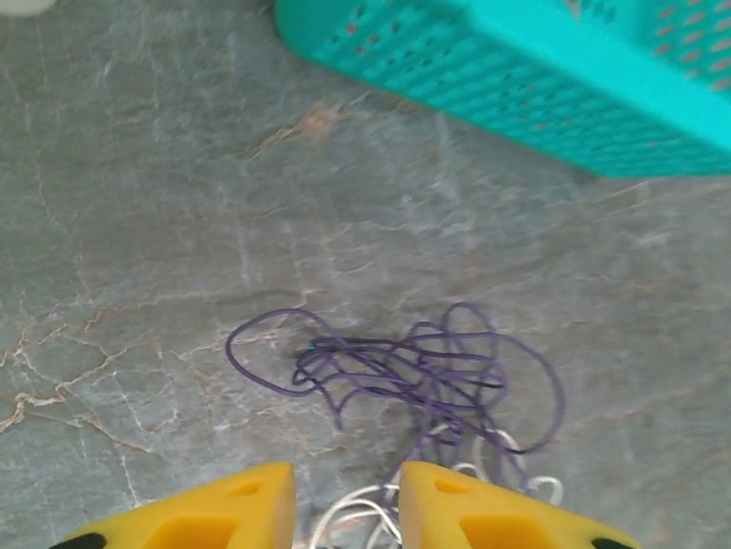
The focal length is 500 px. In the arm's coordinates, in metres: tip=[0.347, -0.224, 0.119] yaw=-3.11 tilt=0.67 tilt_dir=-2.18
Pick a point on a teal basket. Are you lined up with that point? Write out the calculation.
Teal basket: at (624, 88)
Going straight down, the gripper lands at: (234, 411)
Gap right in the image ≈ 0.079 m
Gap up in the image ≈ 0.092 m
Image right, in the arm's axes = (cos(yaw), sin(yaw)) = (cos(-3.11), sin(-3.11)) = (-1.000, -0.032)
Image up, in the arm's axes = (-sin(yaw), cos(yaw)) = (0.032, -1.000)
Move = gap right · image right + gap up · image up = 0.079 · (-1.000, -0.032) + 0.092 · (0.032, -1.000) = (-0.076, -0.095) m
Goal = tip + move = (0.347, -0.224) + (-0.076, -0.095) = (0.271, -0.319) m
Distance to move = √((-0.076)² + (-0.095)²) = 0.122 m
Lined up (within 0.02 m)? 0.122 ≥ 0.02, so no
